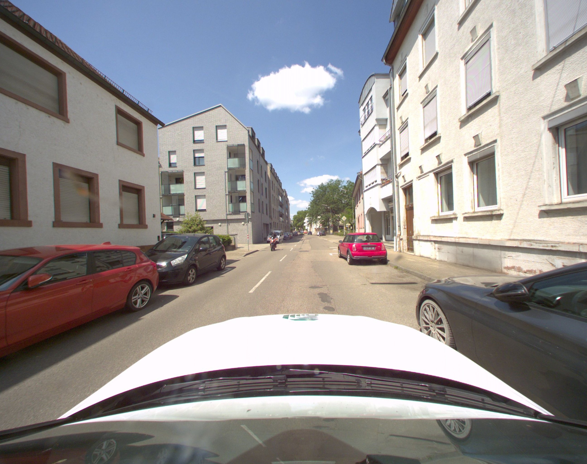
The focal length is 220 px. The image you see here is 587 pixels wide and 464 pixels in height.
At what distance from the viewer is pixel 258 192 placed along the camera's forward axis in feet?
106

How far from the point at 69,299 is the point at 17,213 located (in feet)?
14.4

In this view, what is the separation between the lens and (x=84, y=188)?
7.35 metres

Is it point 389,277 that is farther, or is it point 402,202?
point 402,202

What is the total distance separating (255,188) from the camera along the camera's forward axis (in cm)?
3079

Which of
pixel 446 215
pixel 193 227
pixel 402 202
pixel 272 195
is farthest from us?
pixel 272 195

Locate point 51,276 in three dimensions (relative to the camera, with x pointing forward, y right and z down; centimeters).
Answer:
(321, -359, 66)

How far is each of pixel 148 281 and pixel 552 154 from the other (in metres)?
9.62

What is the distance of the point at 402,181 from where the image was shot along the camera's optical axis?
12.2 m

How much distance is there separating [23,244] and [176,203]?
26.7 metres

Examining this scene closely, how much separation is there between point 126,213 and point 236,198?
18.9 meters

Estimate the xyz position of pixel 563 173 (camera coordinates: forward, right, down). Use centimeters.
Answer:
(481, 581, -124)

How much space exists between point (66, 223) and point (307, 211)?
6426cm

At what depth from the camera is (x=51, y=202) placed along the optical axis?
6219 millimetres

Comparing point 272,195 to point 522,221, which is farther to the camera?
point 272,195

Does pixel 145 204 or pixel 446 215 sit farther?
pixel 145 204

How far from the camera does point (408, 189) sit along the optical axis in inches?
470

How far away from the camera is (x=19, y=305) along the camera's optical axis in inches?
113

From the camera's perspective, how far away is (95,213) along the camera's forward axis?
7525 millimetres

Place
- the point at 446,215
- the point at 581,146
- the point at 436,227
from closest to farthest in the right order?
the point at 581,146, the point at 446,215, the point at 436,227

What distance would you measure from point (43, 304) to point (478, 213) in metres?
10.0

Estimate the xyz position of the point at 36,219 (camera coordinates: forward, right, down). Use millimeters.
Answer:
(5893, -7001, -289)

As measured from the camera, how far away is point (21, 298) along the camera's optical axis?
290 centimetres
